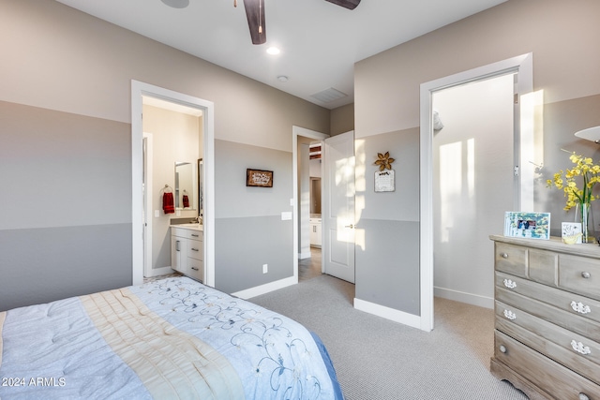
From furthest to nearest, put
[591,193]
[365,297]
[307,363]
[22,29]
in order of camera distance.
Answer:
[365,297], [22,29], [591,193], [307,363]

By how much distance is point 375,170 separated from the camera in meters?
3.06

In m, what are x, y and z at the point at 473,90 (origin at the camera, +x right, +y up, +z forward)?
(2.15, 1.36, 3.32)

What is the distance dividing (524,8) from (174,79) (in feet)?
10.5

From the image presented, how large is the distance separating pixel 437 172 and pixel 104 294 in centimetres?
381

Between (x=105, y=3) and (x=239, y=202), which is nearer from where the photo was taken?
(x=105, y=3)

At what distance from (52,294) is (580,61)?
431 centimetres

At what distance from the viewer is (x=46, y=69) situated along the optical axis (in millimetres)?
2123

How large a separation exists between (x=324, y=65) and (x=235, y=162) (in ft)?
5.31

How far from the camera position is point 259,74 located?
3480 mm

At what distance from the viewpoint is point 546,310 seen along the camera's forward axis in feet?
5.38

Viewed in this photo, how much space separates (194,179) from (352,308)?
3.60 meters

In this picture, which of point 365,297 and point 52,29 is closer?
point 52,29

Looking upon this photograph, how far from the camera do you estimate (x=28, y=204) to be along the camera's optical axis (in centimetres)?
203

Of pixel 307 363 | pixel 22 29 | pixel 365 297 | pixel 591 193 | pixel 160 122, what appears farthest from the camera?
pixel 160 122

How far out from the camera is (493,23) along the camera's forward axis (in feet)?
7.43

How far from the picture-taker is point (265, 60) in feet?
10.3

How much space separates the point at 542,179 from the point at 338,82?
2.62m

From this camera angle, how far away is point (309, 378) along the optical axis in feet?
3.85

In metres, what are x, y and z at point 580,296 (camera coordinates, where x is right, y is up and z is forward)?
(1.55, -0.53, 1.48)

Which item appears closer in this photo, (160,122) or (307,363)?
(307,363)

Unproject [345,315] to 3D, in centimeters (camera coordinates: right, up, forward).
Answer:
(52, -131, 305)

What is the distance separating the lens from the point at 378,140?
3.03m
